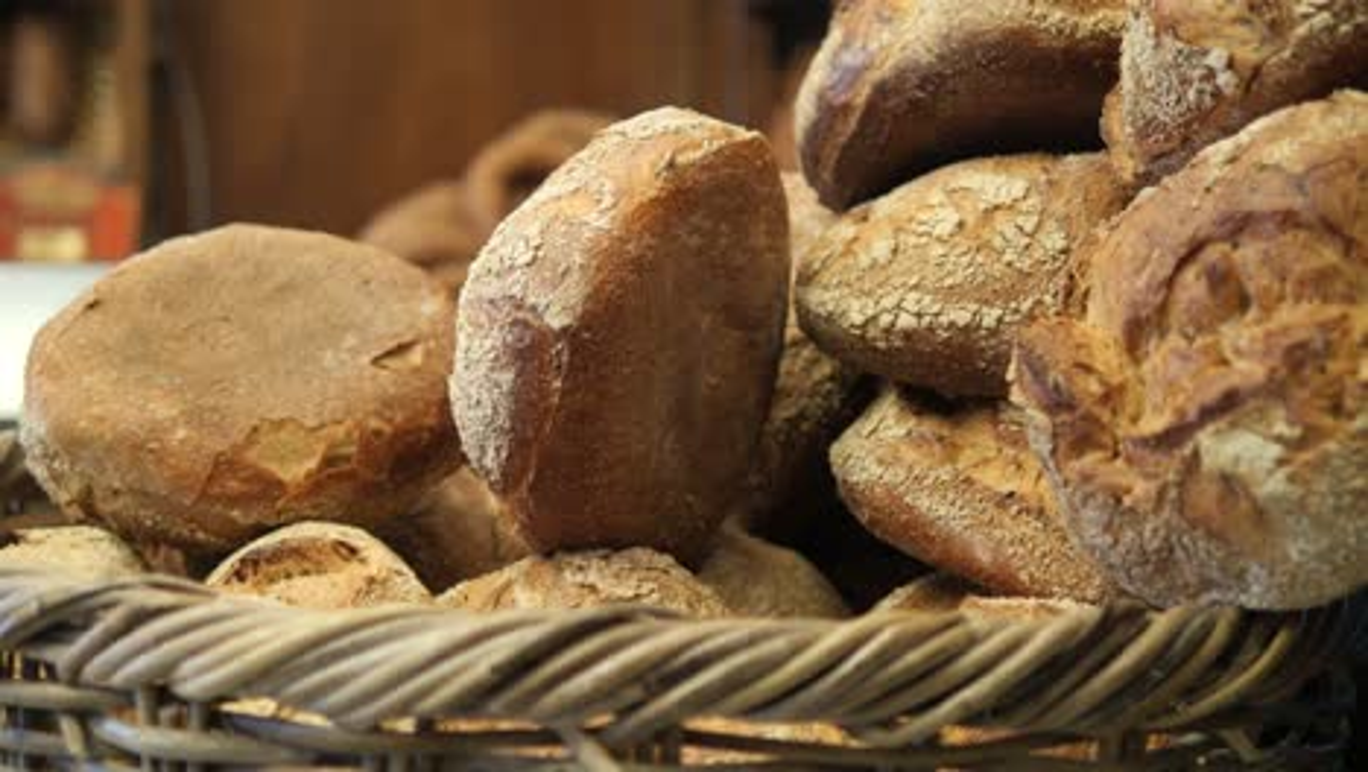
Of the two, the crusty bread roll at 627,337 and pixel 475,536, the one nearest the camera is the crusty bread roll at 627,337.
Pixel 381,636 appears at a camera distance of 103cm.
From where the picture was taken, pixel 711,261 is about 124cm away.
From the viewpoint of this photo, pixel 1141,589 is 109cm away.
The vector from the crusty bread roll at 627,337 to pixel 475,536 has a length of 26cm.
